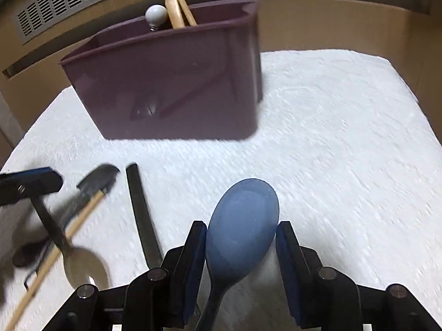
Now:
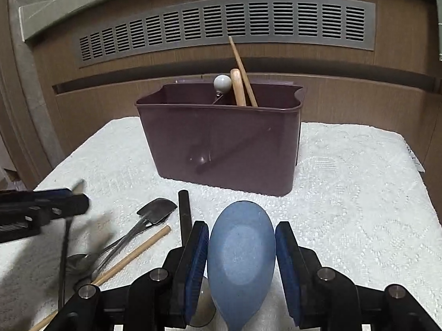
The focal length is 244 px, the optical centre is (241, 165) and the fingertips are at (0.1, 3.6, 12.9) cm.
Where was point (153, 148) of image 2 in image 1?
[91, 109]
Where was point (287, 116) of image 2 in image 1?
[233, 32]
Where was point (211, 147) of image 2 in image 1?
[155, 94]
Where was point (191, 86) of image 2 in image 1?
[124, 27]
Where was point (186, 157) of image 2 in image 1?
[130, 112]
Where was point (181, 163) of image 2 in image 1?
[124, 120]
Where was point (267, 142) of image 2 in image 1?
[217, 72]
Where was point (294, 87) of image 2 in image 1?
[243, 3]
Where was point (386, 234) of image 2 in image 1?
[385, 179]
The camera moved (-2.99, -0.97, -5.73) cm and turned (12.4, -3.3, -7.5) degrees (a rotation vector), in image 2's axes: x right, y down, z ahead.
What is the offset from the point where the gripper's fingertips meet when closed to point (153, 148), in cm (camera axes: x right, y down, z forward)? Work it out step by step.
In image 1: (91, 109)
Lens distortion: too large to triangulate
Depth by eye ≈ 28.5 cm
Right of the camera ≈ -10.7 cm
Down from the camera ≈ -2.0 cm
From the fingertips = (right, down, depth) - fingertips = (-10.7, -2.0, 28.5) - (0.1, 3.6, 12.9) = (-10.8, -5.6, 15.6) cm
Between the fingers? no
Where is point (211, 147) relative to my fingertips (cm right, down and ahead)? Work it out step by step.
In image 1: (155, 94)
Lens distortion: too large to triangulate
Depth by eye ≈ 25.4 cm
Right of the camera = (x - centre x) × depth / focal length = (211 - 241) × 25.4 / 244 = -3.1 cm
Down from the camera = (y - centre y) × depth / focal length = (147 - 165) × 25.4 / 244 = -1.9 cm
From the fingertips = (right, down, depth) - fingertips = (-3.1, -1.9, 25.4) - (0.1, 3.6, 12.9) = (-3.2, -5.5, 12.5) cm
Between the fingers? no
